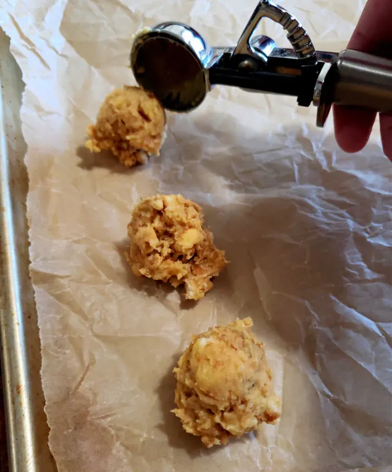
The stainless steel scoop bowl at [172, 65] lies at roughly 290 mm from the camera.
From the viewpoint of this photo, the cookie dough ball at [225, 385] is 240 mm away.
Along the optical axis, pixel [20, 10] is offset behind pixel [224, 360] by 88 mm.
